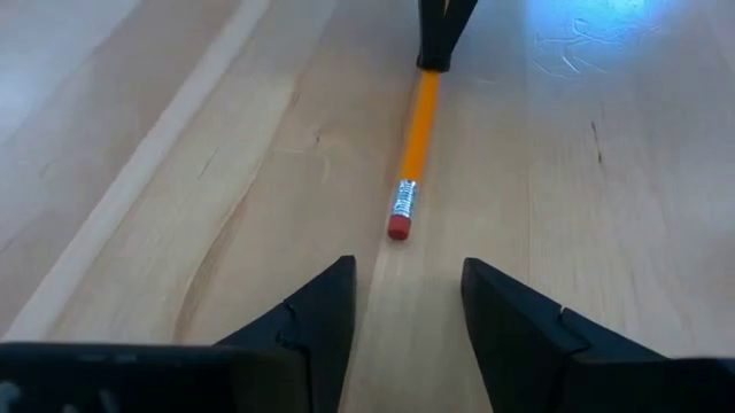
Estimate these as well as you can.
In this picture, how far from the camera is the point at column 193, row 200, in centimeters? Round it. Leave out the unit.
12
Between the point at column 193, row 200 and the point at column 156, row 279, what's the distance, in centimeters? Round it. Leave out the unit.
3
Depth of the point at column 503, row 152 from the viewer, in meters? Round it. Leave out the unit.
0.14
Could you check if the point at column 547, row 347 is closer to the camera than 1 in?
No.
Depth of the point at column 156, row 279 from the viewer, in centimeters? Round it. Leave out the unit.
11
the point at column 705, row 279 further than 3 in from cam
Yes.
